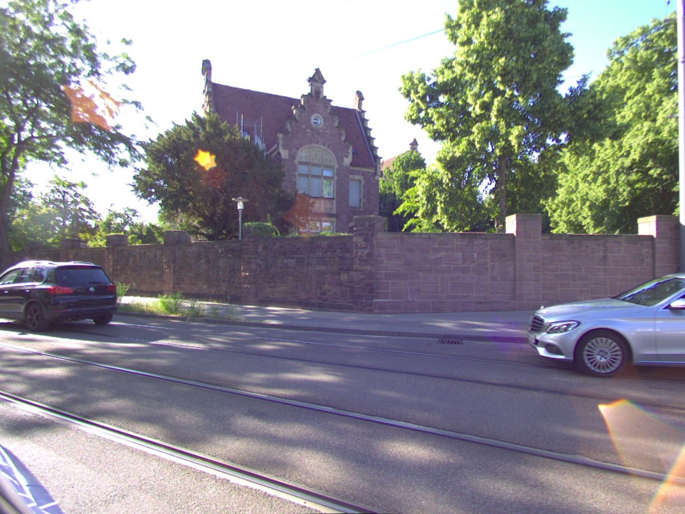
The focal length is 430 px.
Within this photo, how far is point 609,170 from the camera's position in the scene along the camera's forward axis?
30.8 metres

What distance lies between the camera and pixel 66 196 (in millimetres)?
48576

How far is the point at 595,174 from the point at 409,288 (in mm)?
26440

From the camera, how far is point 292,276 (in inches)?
553

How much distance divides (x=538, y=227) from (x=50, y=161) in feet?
77.9

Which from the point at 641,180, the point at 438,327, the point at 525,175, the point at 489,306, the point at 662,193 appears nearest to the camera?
the point at 438,327

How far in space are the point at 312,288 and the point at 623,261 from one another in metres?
9.22

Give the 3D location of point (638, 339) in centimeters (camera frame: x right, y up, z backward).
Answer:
(398, -108, -565)

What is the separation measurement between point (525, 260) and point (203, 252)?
1162 centimetres

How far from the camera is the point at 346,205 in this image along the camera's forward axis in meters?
37.7

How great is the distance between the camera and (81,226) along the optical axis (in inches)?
1805

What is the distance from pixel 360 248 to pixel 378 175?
104 ft

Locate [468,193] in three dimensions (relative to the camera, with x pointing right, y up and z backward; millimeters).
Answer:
(6912, 3393, -23281)

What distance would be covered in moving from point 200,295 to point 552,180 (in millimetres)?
16239

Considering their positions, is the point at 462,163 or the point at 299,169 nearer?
the point at 462,163

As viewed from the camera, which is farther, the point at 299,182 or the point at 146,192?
the point at 299,182

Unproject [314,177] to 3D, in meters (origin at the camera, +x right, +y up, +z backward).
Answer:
(-2.32, 6.58, -36.56)

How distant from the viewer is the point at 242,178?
21.6 metres

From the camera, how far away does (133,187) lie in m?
22.5

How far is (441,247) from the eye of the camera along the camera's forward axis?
12179mm

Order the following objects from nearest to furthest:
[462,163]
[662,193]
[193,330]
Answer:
1. [193,330]
2. [462,163]
3. [662,193]

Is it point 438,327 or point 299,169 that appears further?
point 299,169

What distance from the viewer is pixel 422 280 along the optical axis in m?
12.2
